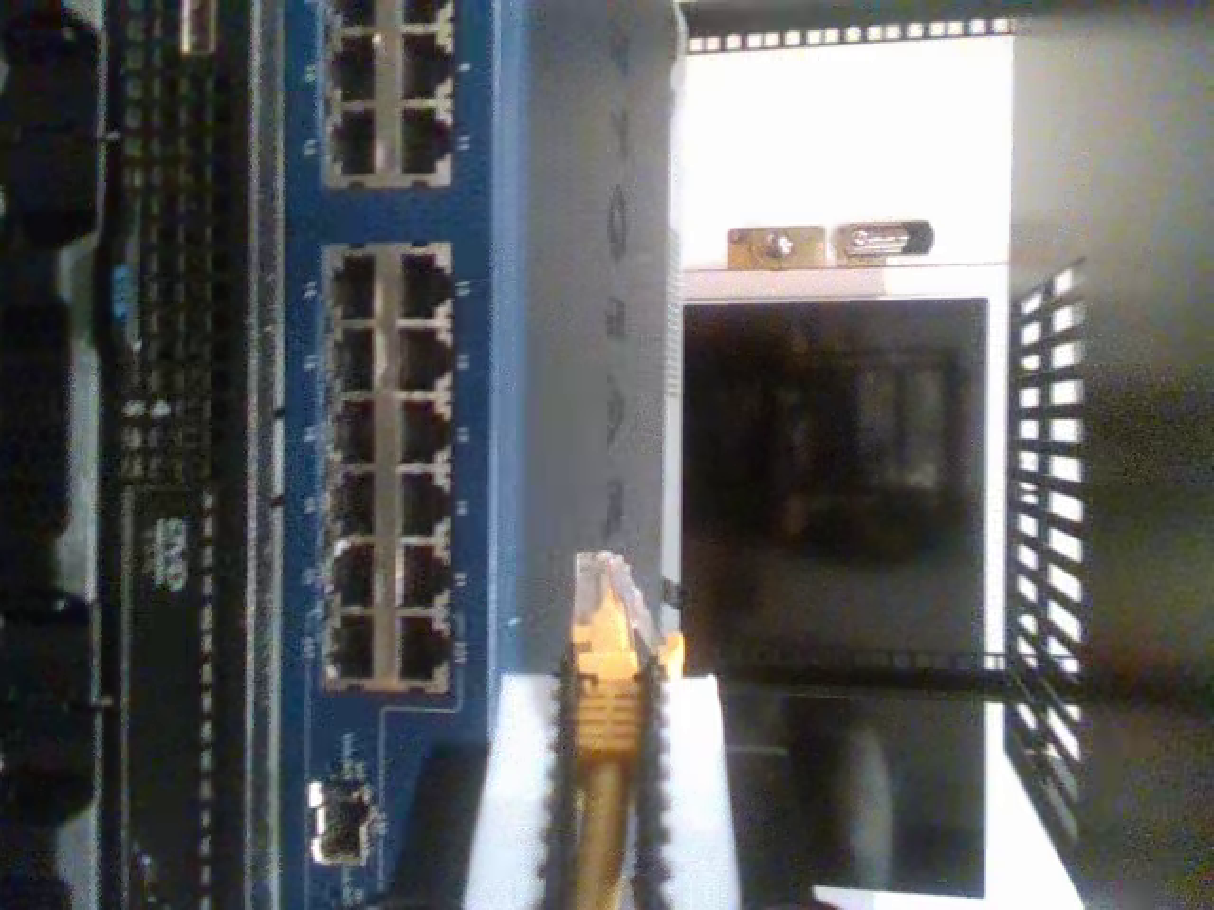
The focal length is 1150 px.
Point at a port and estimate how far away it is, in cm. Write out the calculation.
Location: (338, 804)
Edges: (341, 782), (341, 865)
Apparent size = 865 - 782 = 83 px
Actual size ≈ 1.7 cm
Distance from the camera = focal length * actual size / apparent size = 1150 * 1.7 / 83 = 23.6 cm
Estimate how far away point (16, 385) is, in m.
0.228
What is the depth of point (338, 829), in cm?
23.1
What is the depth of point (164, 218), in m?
0.225
